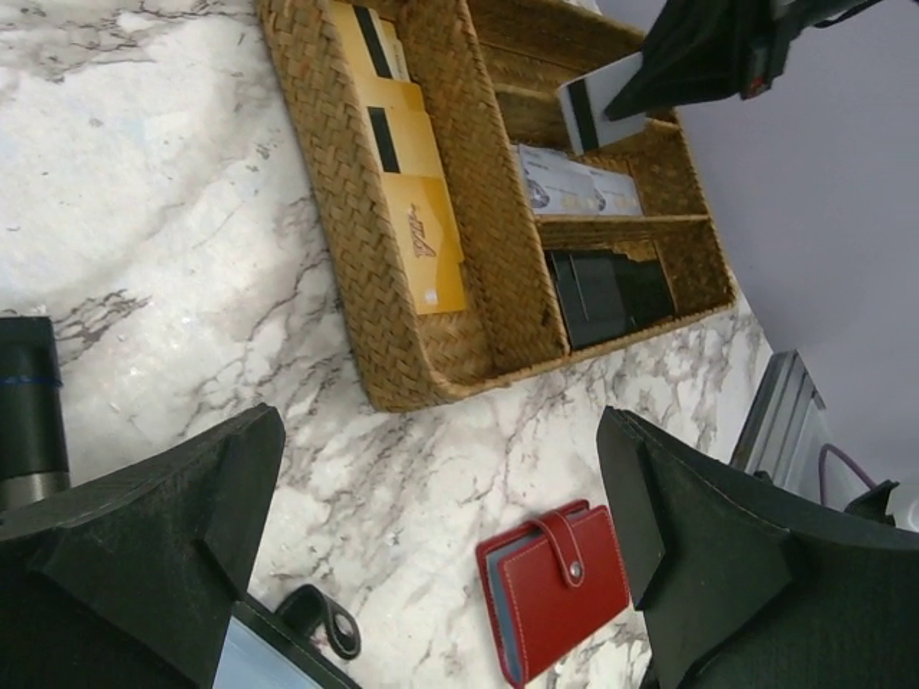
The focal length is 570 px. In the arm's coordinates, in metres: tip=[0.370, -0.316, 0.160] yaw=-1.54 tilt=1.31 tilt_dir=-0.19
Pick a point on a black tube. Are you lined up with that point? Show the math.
Black tube: pixel (33, 448)
Where the gripper would land if it went straight down: (251, 479)
Offset right in the picture ≈ -0.082 m
Offset up in the picture ≈ 0.000 m
Picture right, in the arm's axes = (cos(yaw), sin(yaw)) = (cos(-1.54), sin(-1.54)) = (0.031, -1.000)
Picture up, in the arm's axes = (-sin(yaw), cos(yaw)) = (1.000, 0.031)
Move = offset right × picture right + offset up × picture up = -0.082 × (0.031, -1.000) + 0.000 × (1.000, 0.031) = (-0.003, 0.082) m
Goal = tip + move = (0.370, -0.316) + (-0.003, 0.082) = (0.367, -0.234) m
Length of the move = √((-0.003)² + 0.082²) = 0.082 m
Lined up (within 0.02 m)? 0.082 ≥ 0.02, so no
